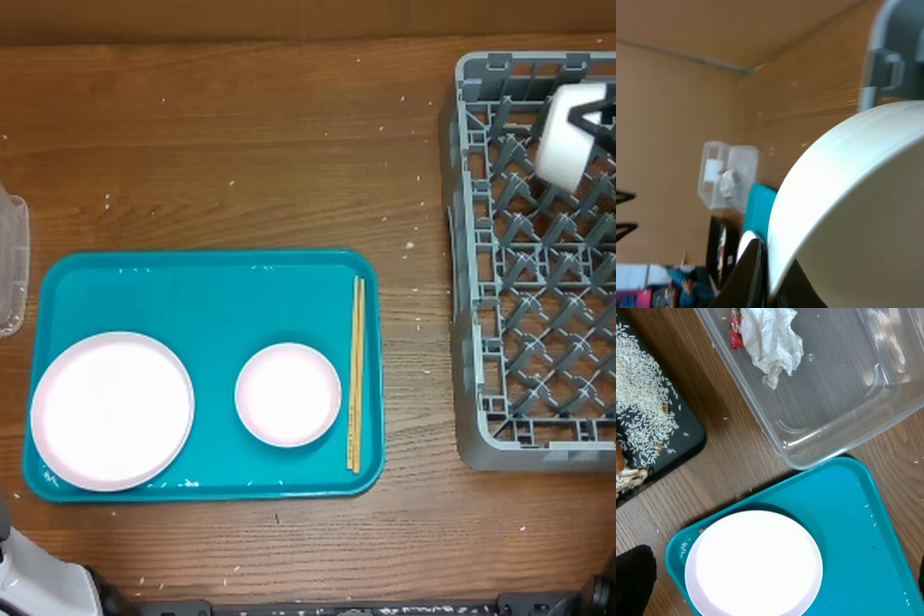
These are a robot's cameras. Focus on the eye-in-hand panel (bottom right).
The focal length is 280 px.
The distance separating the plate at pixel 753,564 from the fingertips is 31.0 cm.
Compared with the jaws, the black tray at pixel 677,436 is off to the left.
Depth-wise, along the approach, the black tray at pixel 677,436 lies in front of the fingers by 25.0 cm.
